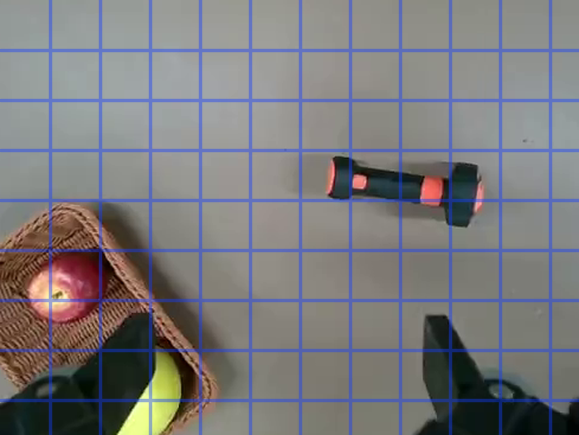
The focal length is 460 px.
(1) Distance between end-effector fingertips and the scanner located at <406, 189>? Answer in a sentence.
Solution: It measures 37.2 cm.
